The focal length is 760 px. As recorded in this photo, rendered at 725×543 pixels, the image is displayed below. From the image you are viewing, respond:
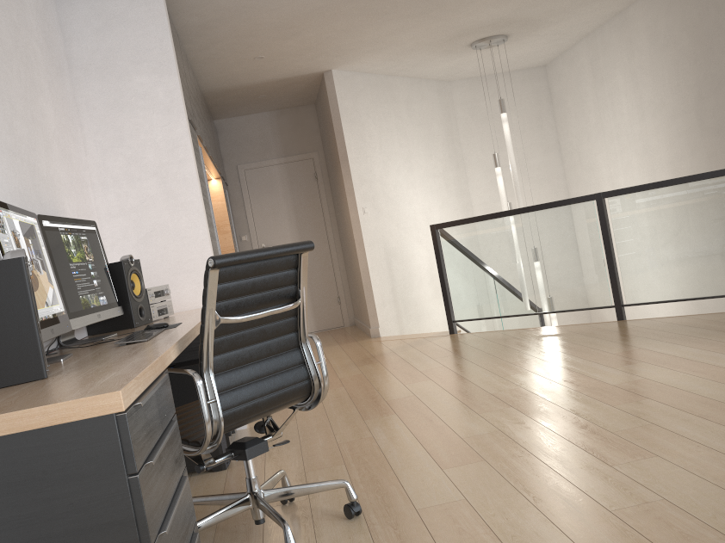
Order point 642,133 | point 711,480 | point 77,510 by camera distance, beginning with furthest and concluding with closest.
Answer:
point 642,133 > point 711,480 > point 77,510

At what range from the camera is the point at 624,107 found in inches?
303

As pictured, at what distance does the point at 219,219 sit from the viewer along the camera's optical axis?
7779 mm

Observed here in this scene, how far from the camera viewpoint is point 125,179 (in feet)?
14.5

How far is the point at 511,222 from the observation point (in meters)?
6.40

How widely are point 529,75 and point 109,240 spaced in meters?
6.52

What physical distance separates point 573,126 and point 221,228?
14.0 feet

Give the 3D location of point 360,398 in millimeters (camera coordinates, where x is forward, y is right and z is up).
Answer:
(4762, -14, -793)

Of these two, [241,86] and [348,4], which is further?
[241,86]

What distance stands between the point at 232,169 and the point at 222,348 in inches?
269

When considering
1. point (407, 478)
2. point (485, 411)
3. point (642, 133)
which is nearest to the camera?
point (407, 478)

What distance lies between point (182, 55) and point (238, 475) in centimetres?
310

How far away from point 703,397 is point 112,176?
3.31 m

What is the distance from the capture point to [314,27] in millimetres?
6027

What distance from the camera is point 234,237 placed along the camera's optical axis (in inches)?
327

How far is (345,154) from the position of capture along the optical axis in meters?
7.57

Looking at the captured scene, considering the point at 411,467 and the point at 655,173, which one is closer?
the point at 411,467

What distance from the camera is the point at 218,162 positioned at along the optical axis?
7729 mm

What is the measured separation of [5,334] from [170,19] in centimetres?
333

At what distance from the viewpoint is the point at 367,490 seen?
2.98m

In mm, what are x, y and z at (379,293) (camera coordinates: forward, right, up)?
(7686, 168, -216)

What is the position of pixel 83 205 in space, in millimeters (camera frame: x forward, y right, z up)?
(4101, -1506, 358)
